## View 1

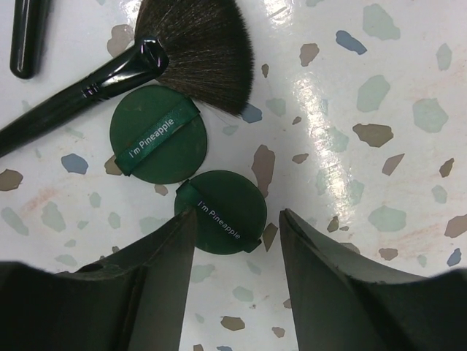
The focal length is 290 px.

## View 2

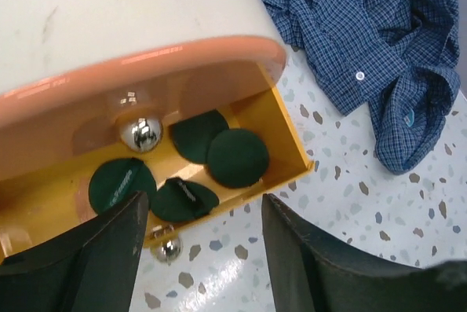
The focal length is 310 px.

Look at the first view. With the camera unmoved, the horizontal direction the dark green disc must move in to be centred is right.
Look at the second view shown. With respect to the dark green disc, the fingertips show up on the right side of the frame.
